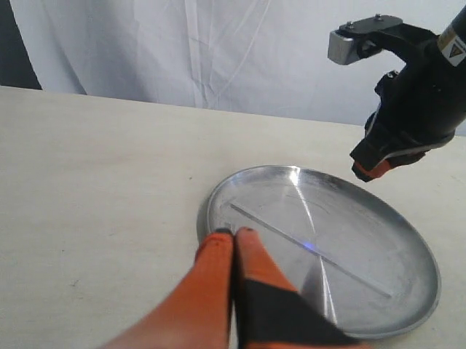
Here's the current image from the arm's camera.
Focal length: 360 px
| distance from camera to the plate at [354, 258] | 0.401 m. |
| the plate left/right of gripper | Right. |
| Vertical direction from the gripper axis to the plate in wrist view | Down. |
